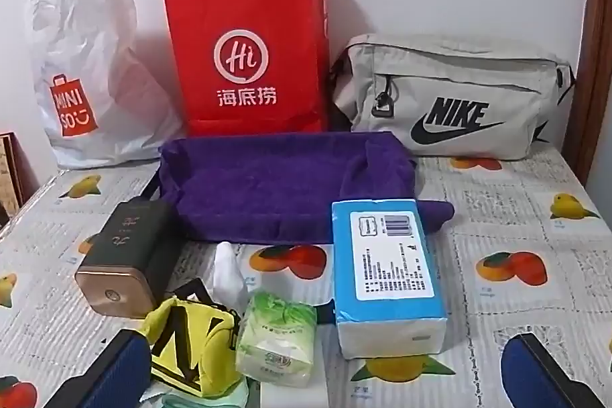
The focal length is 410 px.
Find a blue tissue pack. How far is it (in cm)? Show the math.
Pixel: (387, 296)
Endpoints: (334, 280), (435, 274)
Span in pixels = sqrt((435 - 334)**2 + (280 - 274)**2) = 101 px
Physical span ~ 8.7 cm
Distance from the camera = focal length * physical span / span in pixels = 410 * 8.7 / 101 = 35.3 cm
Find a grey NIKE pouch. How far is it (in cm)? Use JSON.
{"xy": [450, 96], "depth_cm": 56.8}
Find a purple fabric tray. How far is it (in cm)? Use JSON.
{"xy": [242, 187], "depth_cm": 56.3}
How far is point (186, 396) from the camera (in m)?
0.295
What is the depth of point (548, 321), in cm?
35.7
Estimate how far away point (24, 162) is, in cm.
84.4
